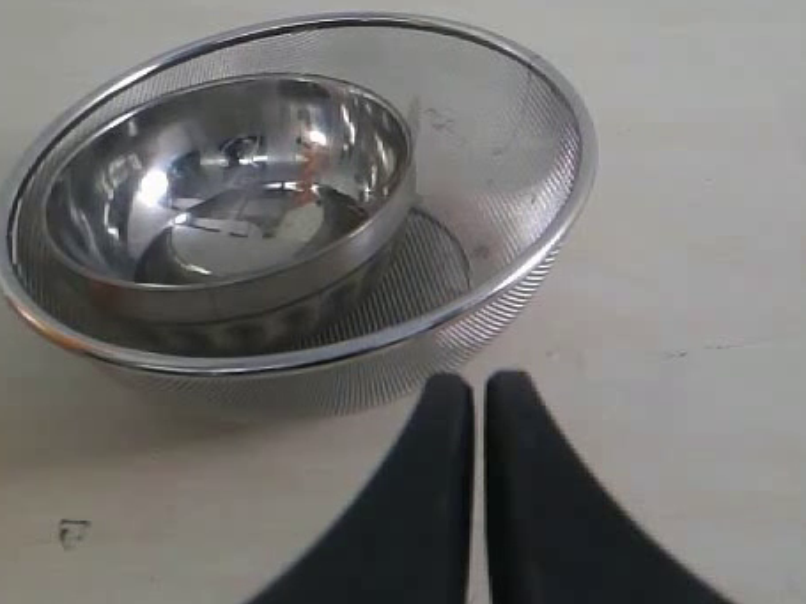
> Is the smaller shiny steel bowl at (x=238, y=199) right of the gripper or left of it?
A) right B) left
B
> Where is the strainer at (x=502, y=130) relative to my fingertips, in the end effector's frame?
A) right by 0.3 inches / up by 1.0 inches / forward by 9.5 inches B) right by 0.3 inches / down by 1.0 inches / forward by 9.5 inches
B
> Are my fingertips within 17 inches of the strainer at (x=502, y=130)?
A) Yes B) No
A
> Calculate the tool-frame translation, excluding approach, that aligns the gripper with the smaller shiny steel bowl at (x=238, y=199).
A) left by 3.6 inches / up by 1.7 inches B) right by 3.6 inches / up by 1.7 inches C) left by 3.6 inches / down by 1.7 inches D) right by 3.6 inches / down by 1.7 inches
C
